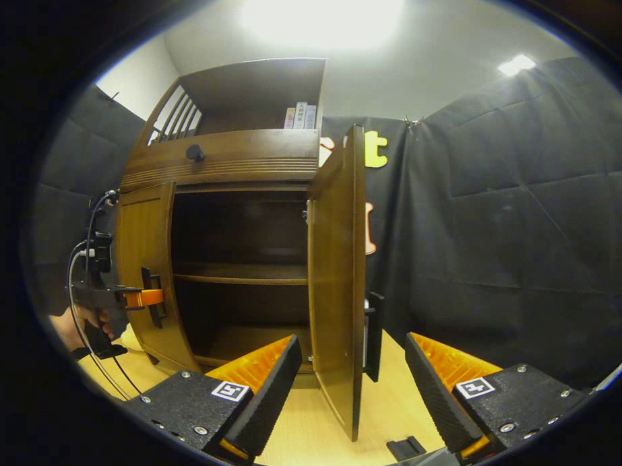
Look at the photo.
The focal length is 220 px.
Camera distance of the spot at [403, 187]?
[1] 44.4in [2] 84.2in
[1] 44.4in

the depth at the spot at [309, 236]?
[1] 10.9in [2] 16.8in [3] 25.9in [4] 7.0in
[2] 16.8in

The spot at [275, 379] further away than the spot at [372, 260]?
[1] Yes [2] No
[2] No

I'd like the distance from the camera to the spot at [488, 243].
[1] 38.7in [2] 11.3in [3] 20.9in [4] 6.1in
[3] 20.9in

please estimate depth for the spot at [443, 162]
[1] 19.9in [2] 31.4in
[2] 31.4in

